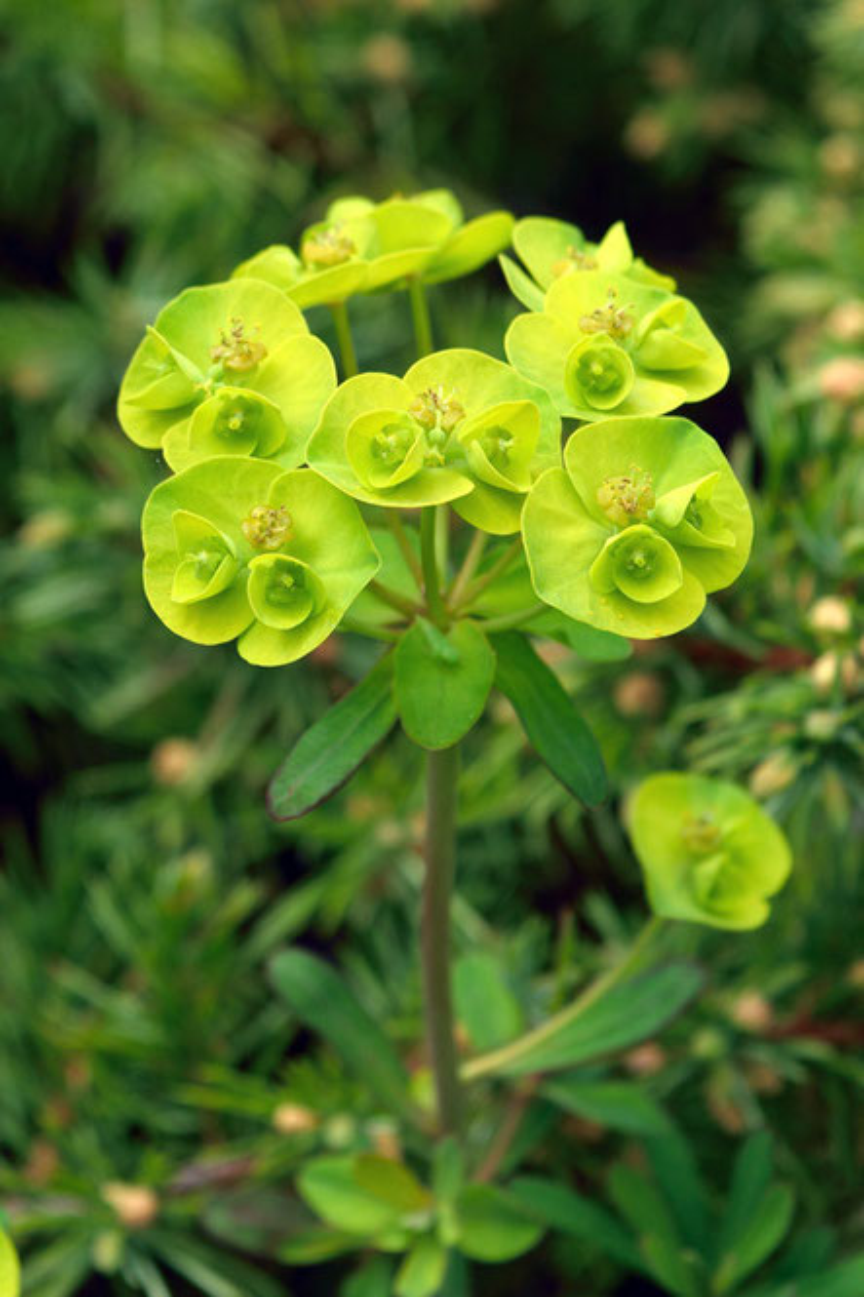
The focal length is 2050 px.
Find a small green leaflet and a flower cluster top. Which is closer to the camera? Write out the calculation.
Small green leaflet: at (611, 1021), depth ≈ 21.2 cm
Flower cluster top: at (430, 441), depth ≈ 17.4 cm
Compare the depths: 17.4 < 21.2
Answer: flower cluster top
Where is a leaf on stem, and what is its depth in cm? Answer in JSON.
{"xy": [550, 718], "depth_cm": 18.6}
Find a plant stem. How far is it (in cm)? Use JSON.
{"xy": [439, 933], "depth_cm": 19.7}
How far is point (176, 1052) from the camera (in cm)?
24.6
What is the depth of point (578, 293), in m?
0.18
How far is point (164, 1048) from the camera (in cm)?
24.4
